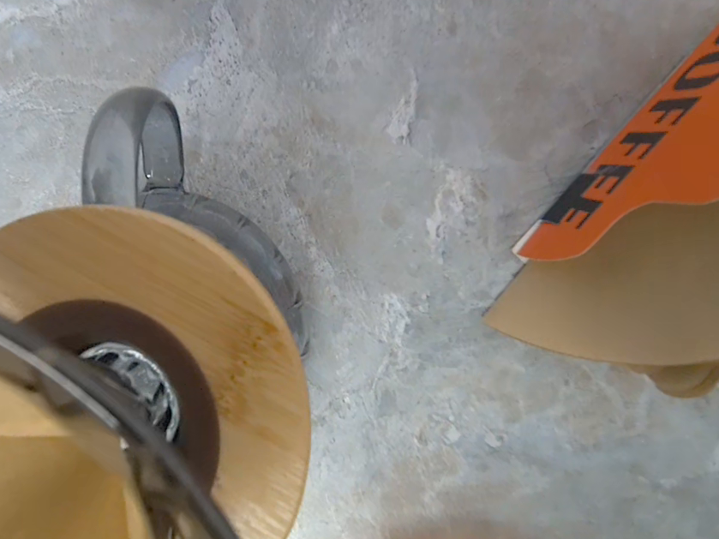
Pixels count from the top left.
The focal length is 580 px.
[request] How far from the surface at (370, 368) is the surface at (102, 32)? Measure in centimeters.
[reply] 16.8 cm
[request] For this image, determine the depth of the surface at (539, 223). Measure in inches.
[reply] 9.4 in
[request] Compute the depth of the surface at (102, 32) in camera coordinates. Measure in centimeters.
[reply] 21.8 cm
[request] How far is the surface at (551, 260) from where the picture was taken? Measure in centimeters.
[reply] 21.2 cm
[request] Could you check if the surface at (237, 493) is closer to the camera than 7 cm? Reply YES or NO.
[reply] NO
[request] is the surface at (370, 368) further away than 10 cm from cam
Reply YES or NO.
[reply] YES
